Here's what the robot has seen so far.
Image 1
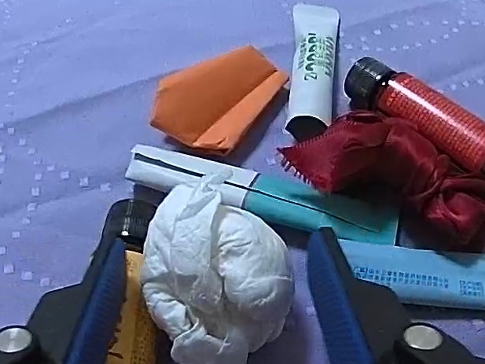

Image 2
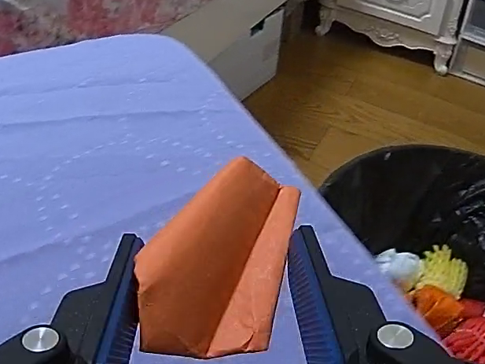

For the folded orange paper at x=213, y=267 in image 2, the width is 3.4 cm.
